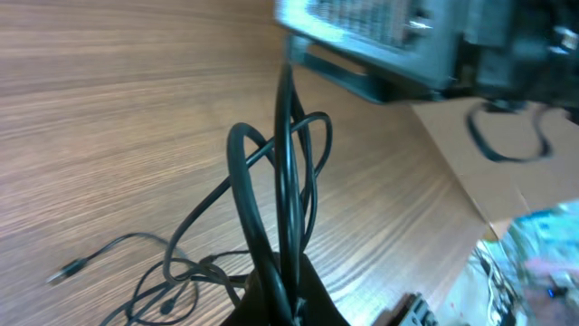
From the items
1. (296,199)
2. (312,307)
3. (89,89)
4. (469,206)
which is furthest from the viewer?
(469,206)

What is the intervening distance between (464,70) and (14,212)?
1.308 feet

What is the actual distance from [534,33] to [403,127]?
2.075 ft

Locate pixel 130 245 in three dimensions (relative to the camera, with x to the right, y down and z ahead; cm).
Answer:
(-18.0, 9.3, 32.9)

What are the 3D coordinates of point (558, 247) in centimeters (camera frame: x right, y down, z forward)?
(180.8, 56.5, 195.4)

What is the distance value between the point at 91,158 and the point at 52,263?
120 millimetres

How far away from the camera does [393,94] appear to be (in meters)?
0.196

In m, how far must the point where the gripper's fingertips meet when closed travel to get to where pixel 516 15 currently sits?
0.157

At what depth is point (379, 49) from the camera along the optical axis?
0.131 metres

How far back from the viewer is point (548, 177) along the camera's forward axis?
2.128 ft

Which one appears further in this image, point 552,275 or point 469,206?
point 552,275

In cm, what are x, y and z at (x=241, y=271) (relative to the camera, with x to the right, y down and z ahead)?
(-6.4, 14.0, 38.2)

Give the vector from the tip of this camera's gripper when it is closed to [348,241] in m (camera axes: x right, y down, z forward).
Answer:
(0.100, 0.098, 0.403)

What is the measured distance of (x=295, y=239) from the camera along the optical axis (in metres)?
0.085

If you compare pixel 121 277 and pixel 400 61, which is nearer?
pixel 400 61

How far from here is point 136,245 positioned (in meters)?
0.332

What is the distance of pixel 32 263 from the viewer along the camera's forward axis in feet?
0.921

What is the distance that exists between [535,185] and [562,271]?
1957 mm

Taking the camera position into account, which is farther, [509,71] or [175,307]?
[175,307]

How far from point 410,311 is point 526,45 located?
45.7 centimetres

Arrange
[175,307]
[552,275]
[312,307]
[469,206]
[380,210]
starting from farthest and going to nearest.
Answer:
[552,275]
[469,206]
[380,210]
[175,307]
[312,307]

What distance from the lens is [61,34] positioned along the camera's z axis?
0.389 metres

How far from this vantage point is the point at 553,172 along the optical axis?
2.099 feet

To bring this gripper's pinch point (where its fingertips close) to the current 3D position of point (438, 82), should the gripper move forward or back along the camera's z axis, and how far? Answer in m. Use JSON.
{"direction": "forward", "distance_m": 0.032}

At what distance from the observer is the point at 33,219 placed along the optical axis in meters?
0.295

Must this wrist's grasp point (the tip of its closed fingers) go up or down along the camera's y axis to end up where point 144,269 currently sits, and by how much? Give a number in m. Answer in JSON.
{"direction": "down", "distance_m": 0.085}

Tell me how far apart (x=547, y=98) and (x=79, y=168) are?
0.427 metres
